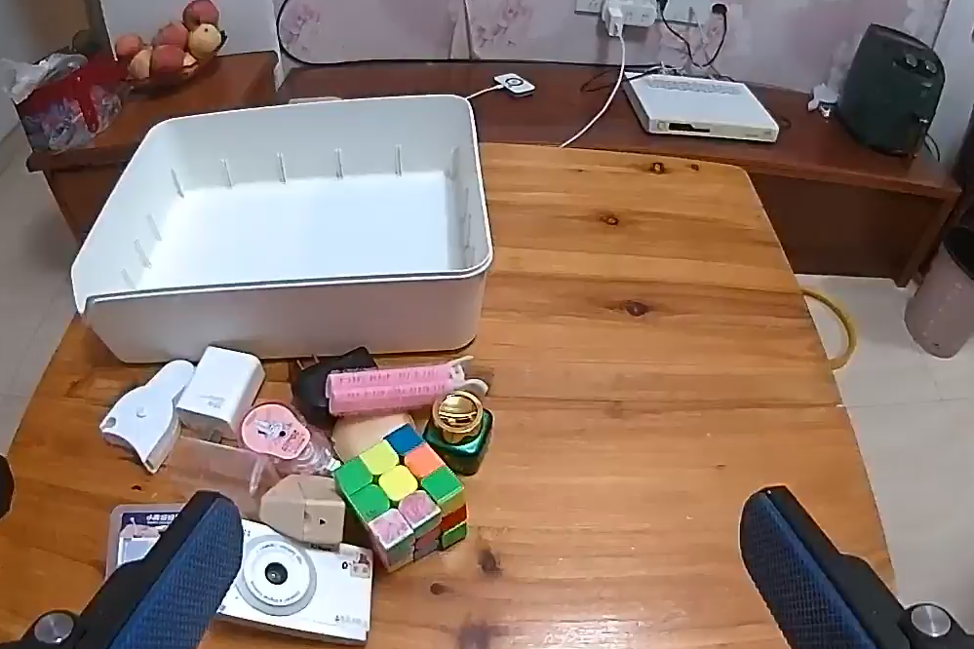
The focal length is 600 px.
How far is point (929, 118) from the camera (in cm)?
116.0
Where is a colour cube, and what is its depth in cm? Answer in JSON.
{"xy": [406, 496], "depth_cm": 30.5}
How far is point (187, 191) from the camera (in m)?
0.55
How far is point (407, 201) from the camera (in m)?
0.55
